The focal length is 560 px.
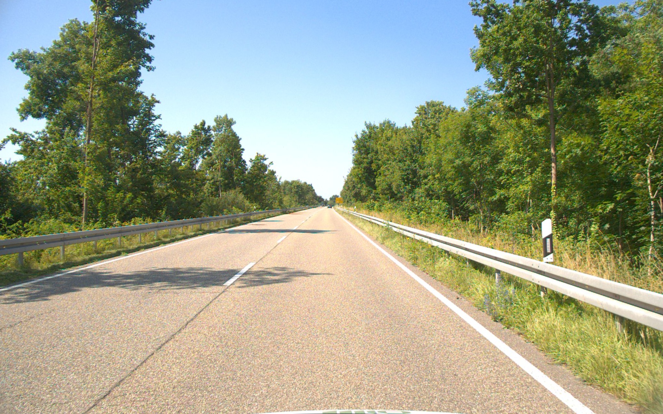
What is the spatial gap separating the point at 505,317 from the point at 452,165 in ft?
74.4

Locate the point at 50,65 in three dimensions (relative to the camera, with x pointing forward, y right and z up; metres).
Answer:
(35.61, -18.27, 8.43)

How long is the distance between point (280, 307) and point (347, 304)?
3.34 feet

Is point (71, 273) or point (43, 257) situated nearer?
point (71, 273)

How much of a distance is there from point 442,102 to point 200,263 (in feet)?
152

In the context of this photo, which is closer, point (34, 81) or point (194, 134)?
point (34, 81)

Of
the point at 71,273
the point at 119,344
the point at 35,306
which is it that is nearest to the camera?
the point at 119,344

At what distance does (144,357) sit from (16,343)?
170 cm

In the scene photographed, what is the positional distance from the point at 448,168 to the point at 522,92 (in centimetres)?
1342

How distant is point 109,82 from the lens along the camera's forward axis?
29.5m

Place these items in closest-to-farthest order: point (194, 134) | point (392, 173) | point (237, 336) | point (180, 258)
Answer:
point (237, 336) → point (180, 258) → point (392, 173) → point (194, 134)

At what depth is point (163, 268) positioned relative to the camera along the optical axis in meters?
13.2

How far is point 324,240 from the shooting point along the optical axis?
23.6m

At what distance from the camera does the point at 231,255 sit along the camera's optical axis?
54.3ft

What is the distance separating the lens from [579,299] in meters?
6.74

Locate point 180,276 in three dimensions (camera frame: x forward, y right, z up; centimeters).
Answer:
(1166, -327, -146)

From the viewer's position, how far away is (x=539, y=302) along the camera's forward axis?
23.6 ft

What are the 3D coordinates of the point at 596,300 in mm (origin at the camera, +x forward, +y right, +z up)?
(6028, 2806, -997)

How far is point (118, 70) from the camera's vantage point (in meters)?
29.1

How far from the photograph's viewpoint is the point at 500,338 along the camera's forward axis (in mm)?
6415

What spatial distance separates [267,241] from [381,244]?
15.5 feet

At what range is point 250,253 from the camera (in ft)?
56.3

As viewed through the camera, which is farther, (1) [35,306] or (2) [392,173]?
(2) [392,173]
